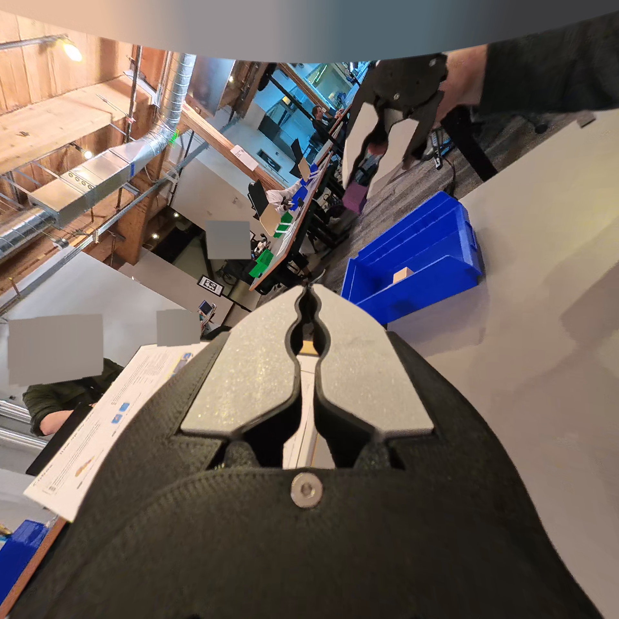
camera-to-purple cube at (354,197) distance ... 12.9 inches
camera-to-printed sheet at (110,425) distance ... 17.0 inches
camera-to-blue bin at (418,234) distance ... 24.8 inches
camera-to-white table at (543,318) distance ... 14.0 inches
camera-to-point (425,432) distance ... 2.5 inches
